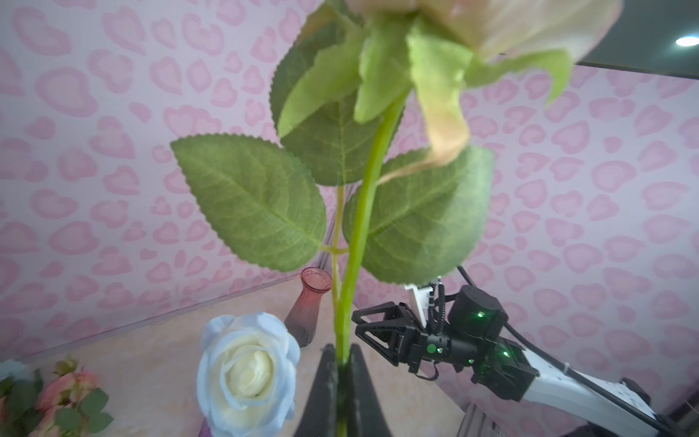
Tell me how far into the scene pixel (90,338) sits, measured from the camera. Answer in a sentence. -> Along the camera's viewing axis, pixel (90,338) is 22.9 in out.
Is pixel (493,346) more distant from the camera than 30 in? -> No.
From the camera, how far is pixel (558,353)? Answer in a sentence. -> The distance between the lens and pixel (558,353) is 26.1 in.
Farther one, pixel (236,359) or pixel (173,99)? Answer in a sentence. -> Of the two, pixel (236,359) and pixel (173,99), the farther is pixel (173,99).
